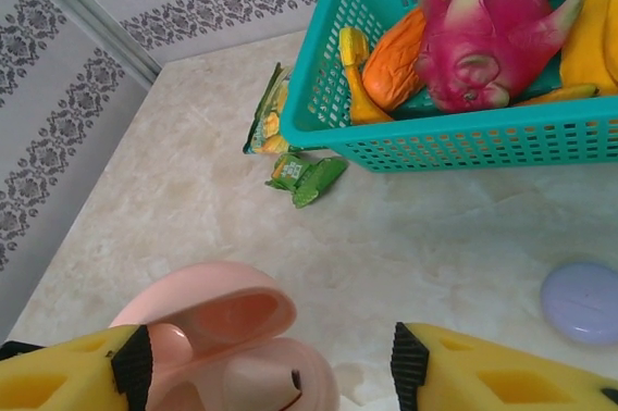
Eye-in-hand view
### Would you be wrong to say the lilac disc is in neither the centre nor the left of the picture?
no

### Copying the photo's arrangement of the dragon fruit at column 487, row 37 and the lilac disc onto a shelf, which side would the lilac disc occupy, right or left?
right

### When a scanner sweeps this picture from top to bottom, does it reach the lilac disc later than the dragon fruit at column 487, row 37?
yes

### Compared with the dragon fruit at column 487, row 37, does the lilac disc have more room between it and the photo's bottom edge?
no

